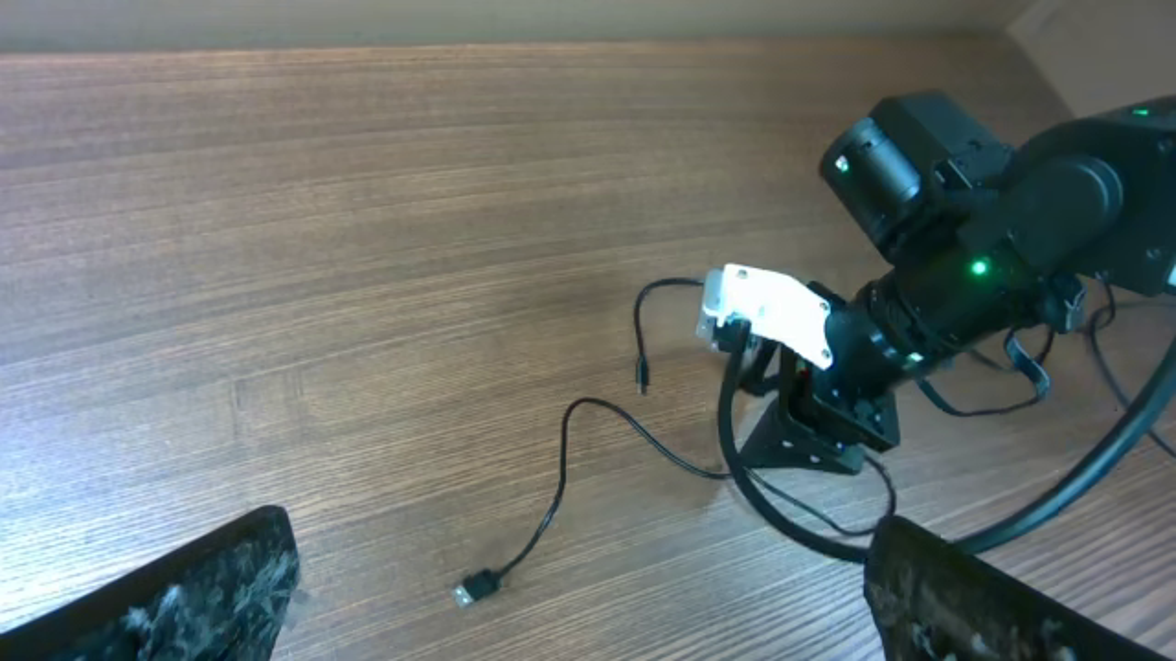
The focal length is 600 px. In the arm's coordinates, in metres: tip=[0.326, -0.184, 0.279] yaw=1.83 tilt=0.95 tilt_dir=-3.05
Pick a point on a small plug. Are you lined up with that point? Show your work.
Small plug: at (480, 584)
Going straight down, the gripper lands at: (471, 607)
Error right in the image ≈ 0.003 m
Error up in the image ≈ 0.013 m
Image right, in the arm's axes = (cos(yaw), sin(yaw)) = (cos(1.83), sin(1.83)) = (-0.256, 0.967)
Image up, in the arm's axes = (-sin(yaw), cos(yaw)) = (-0.967, -0.256)
Move = error right * image right + error up * image up = 0.003 * (-0.256, 0.967) + 0.013 * (-0.967, -0.256) = (-0.013, 0.000) m
New position = tip + move = (0.326, -0.184) + (-0.013, 0.000) = (0.313, -0.184) m
Length of the move = sqrt((-0.013)^2 + 0.000^2) = 0.013 m
Lined up (within 0.02 m)? 0.013 < 0.02, so yes
